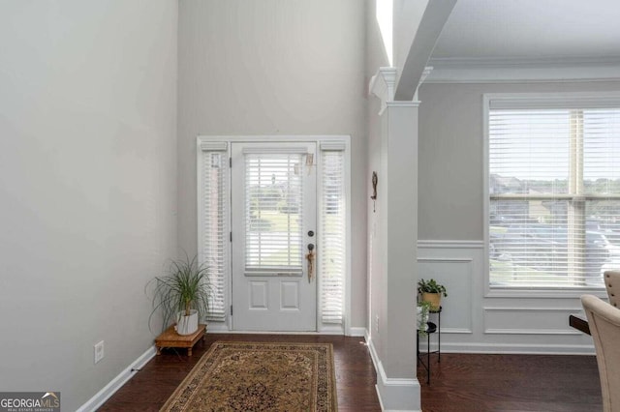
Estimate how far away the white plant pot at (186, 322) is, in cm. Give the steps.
Edge pixels: (185, 310), (185, 335)
Real size ≈ 24.0 cm
Size in pixels = 335 − 310 = 25 px
Focal length ≈ 300 px
Distance = focal length × real size ÷ size in pixels = 300 × 24.0 ÷ 25 = 288.0 cm
